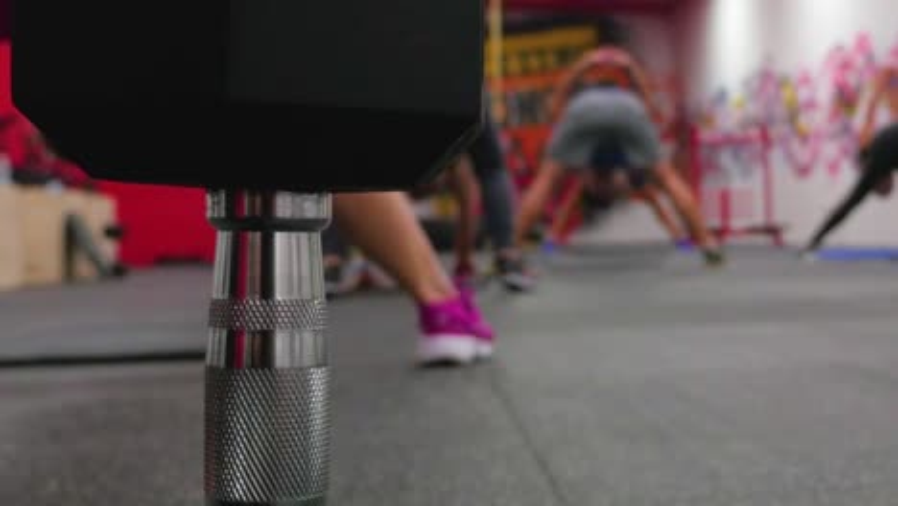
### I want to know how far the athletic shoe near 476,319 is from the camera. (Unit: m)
approx. 2.326 m

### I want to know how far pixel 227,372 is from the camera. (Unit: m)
approx. 1.277 m

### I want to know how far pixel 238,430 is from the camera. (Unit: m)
approx. 1.272 m

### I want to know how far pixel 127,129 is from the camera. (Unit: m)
approx. 1.245 m

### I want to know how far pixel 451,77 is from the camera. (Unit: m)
approx. 1.255 m

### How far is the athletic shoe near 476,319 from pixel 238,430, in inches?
approx. 42.8 in

